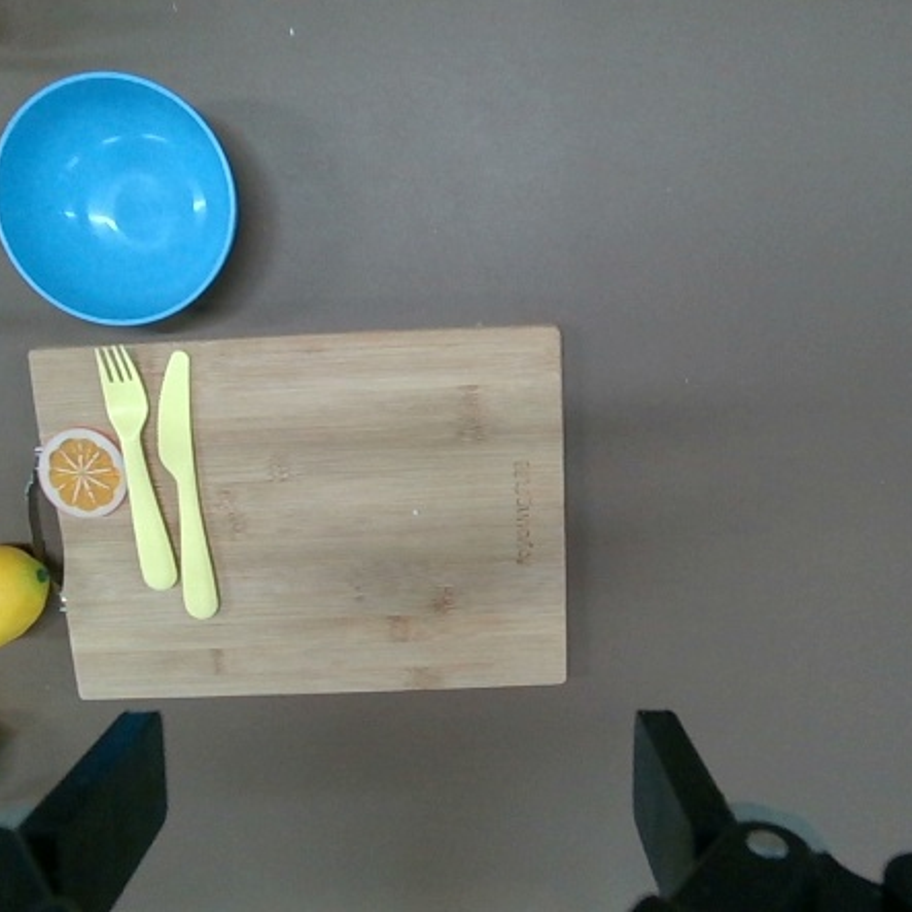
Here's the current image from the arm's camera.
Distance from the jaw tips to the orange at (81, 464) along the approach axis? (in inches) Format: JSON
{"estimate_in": 13.2}
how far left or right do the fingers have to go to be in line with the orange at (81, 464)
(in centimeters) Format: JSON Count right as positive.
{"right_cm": -22.2}
